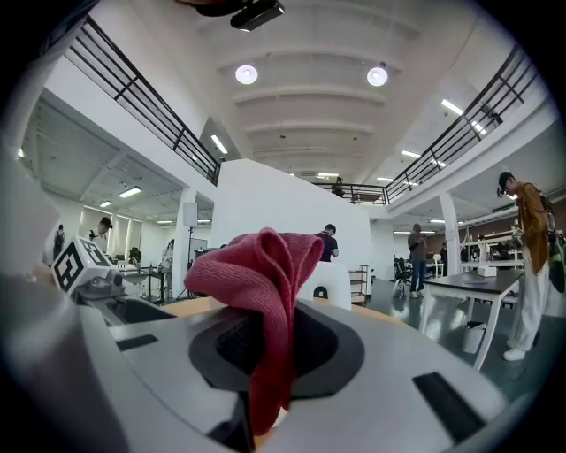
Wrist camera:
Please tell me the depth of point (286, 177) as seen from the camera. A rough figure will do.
Roughly 320 centimetres.

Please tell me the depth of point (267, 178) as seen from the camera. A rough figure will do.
Roughly 325 centimetres.

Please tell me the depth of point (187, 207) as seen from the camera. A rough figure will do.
Roughly 197 centimetres.

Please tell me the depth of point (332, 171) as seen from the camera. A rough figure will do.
Roughly 727 centimetres.

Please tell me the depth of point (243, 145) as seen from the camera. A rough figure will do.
Roughly 491 centimetres.

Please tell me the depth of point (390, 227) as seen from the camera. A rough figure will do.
Roughly 503 centimetres.

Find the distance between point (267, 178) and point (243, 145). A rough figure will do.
Looks like 304 centimetres.

